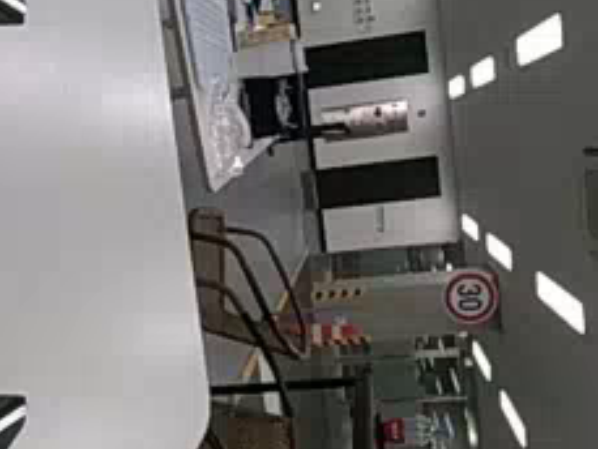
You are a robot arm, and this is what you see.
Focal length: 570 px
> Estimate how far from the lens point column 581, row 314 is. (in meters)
4.937
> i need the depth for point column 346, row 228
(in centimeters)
1111.7
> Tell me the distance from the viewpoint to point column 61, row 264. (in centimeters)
40.6
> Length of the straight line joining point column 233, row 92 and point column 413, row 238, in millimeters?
9861
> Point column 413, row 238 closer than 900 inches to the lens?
Yes
